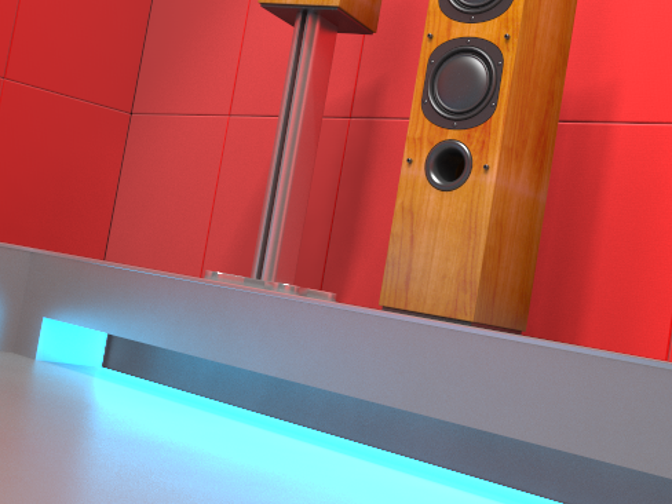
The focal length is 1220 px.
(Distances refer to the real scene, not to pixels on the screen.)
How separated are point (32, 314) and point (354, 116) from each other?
1.04m

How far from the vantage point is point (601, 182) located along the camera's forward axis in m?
2.77

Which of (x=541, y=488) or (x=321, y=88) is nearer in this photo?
(x=541, y=488)

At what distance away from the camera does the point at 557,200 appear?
284cm

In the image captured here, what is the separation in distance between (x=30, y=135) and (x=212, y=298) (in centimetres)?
158

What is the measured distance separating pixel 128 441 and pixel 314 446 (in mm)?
460

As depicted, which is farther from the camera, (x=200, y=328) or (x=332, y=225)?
(x=332, y=225)

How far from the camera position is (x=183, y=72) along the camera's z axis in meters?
3.85

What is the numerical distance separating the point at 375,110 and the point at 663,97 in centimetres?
82

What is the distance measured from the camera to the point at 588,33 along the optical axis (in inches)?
112

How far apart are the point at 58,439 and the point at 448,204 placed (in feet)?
3.17

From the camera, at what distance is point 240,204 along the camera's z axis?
357 centimetres

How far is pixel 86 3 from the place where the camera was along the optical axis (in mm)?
3837

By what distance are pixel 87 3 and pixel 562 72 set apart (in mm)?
1892

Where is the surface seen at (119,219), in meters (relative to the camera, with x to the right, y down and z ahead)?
(-0.71, -0.11, 3.97)

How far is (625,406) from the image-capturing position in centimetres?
177

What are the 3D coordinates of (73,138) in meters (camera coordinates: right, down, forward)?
(-0.84, -0.36, 3.86)

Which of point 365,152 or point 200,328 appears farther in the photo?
point 365,152

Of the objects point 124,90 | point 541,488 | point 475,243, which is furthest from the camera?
point 124,90

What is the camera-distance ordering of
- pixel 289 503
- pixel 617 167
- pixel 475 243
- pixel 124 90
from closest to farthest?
pixel 289 503, pixel 475 243, pixel 617 167, pixel 124 90

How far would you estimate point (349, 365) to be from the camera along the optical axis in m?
2.13

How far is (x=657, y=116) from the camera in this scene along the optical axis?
2702mm

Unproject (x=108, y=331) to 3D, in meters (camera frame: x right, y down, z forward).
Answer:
(-0.49, 0.17, 2.61)
